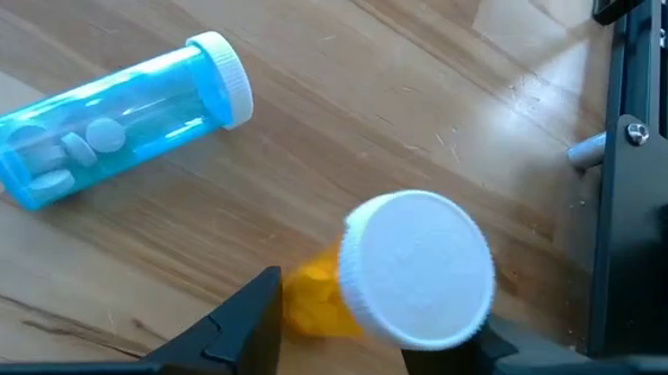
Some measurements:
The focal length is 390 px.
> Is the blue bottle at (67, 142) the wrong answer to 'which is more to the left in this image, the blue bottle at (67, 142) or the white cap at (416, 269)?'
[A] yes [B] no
[B] no
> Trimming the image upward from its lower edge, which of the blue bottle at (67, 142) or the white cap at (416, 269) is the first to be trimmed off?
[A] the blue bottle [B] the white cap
[B] the white cap
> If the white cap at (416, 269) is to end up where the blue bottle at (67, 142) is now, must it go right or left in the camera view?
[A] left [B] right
[A] left
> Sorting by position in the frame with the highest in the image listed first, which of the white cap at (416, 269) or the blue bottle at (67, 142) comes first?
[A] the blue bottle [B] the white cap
[A] the blue bottle
